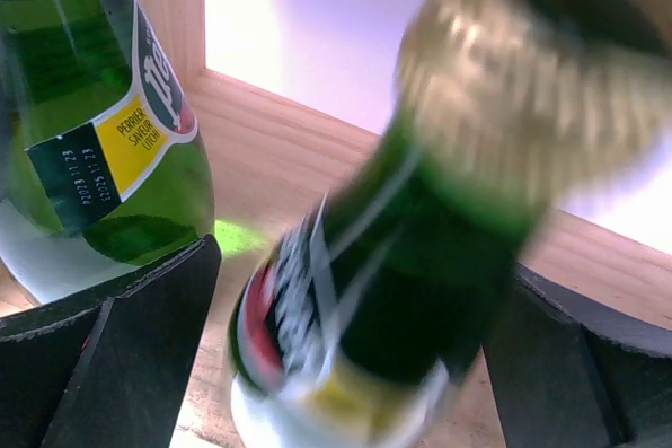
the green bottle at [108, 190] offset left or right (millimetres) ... left: 57
